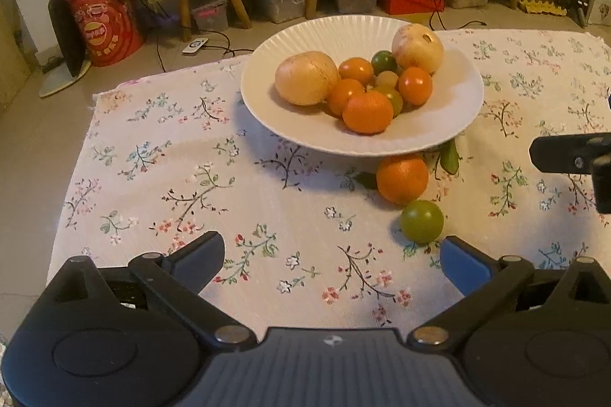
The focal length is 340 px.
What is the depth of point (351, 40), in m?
0.34
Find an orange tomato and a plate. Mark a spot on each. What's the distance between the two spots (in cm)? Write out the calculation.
Orange tomato: pixel (414, 83), depth ≈ 27.1 cm
Plate: pixel (454, 103), depth ≈ 26.6 cm
Gap across the image ≈ 3.8 cm
Depth gap = 27.1 − 26.6 = 0.5 cm
Distance = √(gap across the image² + depth gap²) = √(3.8² + 0.5²) = 3.8 cm
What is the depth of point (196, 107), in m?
0.31
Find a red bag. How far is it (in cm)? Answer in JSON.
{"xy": [105, 20], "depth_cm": 91.2}
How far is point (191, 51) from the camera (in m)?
1.00
